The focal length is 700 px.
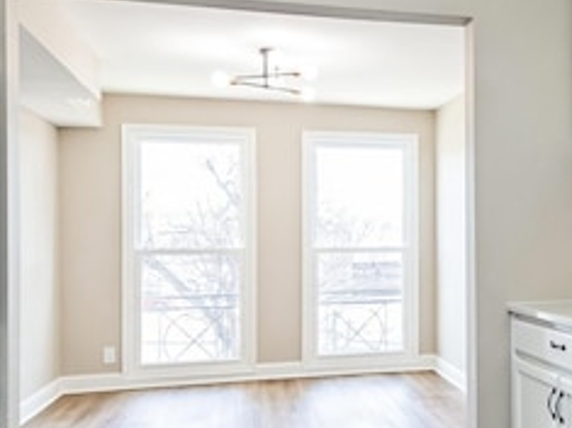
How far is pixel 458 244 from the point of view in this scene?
5.82 metres

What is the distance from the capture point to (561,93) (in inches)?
112

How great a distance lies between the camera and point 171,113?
6.40 metres

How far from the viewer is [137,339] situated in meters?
6.30

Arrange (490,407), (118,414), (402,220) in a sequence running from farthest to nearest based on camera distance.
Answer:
(402,220), (118,414), (490,407)

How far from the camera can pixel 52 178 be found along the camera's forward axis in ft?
20.4

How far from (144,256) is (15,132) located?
12.0 ft

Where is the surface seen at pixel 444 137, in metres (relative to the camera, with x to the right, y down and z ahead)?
(1.47, -0.69, 6.32)

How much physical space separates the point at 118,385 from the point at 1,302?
147 inches

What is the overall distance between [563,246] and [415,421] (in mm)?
2159

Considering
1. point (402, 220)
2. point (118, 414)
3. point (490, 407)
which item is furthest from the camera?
point (402, 220)

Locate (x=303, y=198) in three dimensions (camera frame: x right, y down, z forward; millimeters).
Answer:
(203, -122, 6417)

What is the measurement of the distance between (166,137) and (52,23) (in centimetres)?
224

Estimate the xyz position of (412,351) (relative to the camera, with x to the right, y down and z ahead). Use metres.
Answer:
(1.20, 1.30, 6.39)

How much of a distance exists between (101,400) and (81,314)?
82 cm

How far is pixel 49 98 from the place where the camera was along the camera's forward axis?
5.28 metres

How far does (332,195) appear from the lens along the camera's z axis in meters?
6.48

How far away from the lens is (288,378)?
20.5 ft

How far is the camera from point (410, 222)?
254 inches

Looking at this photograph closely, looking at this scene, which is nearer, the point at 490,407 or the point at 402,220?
the point at 490,407

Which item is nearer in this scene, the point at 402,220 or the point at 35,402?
the point at 35,402

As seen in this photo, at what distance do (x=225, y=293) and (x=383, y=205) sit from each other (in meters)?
1.63
